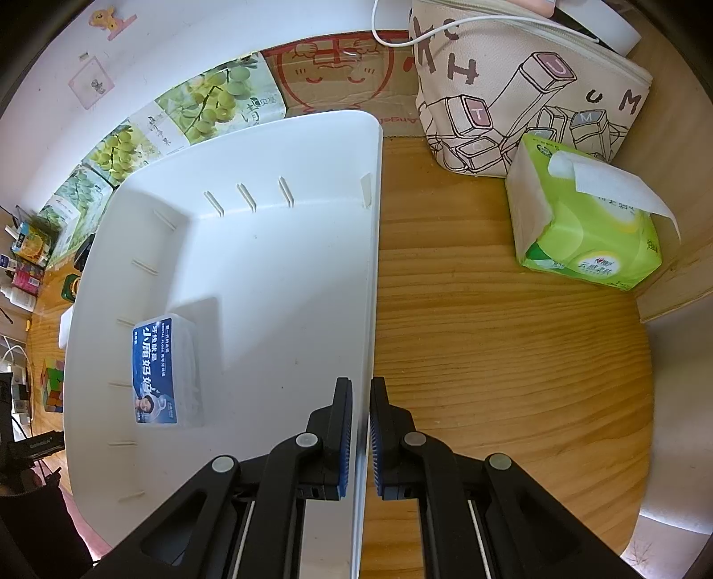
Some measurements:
**Question:** Tell me how far into the scene the white bin located at <268, 275> sits, measured from the camera. Report lengths in inches.
**Answer:** 8.0 in.

**Question:** Which is further into the scene, the spot at pixel <255, 434> or the spot at pixel <269, 510>?
**Answer:** The spot at pixel <255, 434>.

**Question:** The spot at pixel <283, 308> is how far from the camera, in inches?
**Answer:** 7.7 in.

**Question:** How far from the camera would you say the spot at pixel <334, 166> is, in inches?
**Answer:** 7.2 in.

**Question:** How far does the spot at pixel <159, 328> lie from the point of view of this shot, in inches?
**Answer:** 6.7 in.

**Question:** If I drew a straight line from the white bin located at <268, 275> to the spot at pixel <269, 510>, how long would it be, in inches?
**Answer:** 7.1 in.

**Question:** How far is the spot at pixel <214, 156> from me, looking through this camera, in inches?
**Answer:** 6.5 in.

